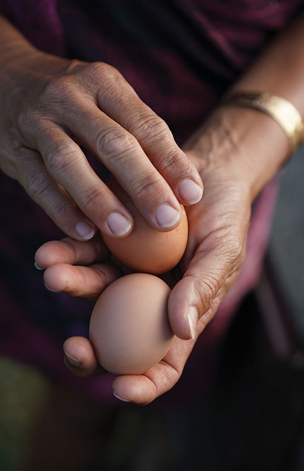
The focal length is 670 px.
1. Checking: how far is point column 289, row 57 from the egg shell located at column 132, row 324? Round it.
approx 21 centimetres
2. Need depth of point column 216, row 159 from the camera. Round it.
41 centimetres.
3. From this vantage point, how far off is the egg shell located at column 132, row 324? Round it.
Maybe 34 centimetres.
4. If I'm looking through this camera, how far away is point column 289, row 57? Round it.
The depth is 44 centimetres.
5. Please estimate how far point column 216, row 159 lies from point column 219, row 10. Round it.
The distance is about 9 centimetres.
